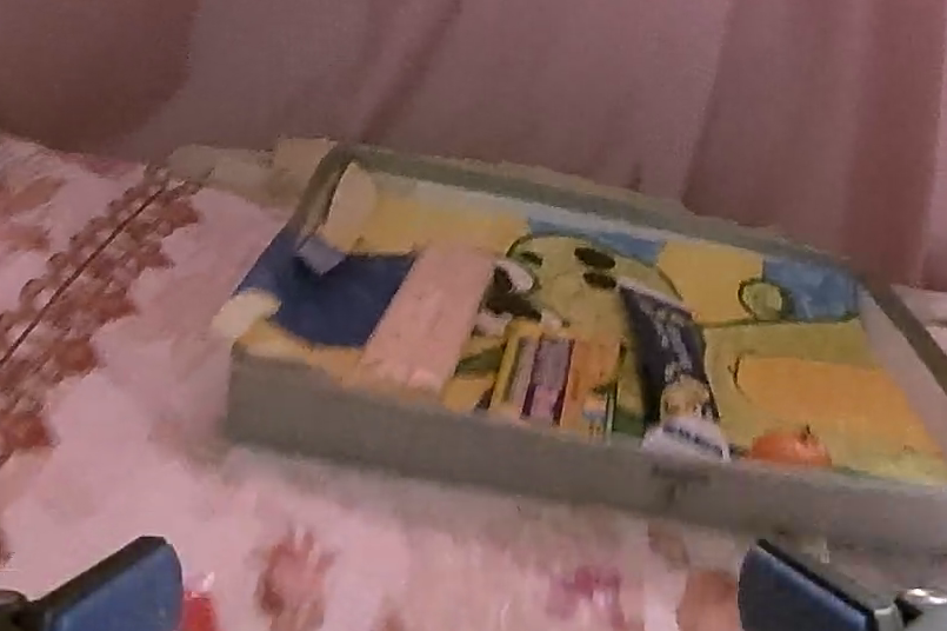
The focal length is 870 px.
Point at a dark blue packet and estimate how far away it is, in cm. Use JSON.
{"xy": [674, 366], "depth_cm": 39.7}
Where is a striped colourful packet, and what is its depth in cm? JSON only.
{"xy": [551, 384], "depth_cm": 36.9}
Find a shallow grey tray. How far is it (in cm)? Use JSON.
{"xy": [574, 478], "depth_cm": 31.6}
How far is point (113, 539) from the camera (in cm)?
26.3
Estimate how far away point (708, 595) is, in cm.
30.6
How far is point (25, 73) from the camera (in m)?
0.50
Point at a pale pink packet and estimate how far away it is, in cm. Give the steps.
Location: (427, 325)
Edge pixels: (392, 302), (469, 337)
Apparent size = sqrt((469 - 392)^2 + (337 - 302)^2) = 85 px
Physical size ≈ 3.6 cm
Depth = focal length * physical size / apparent size = 870 * 3.6 / 85 = 36.8 cm
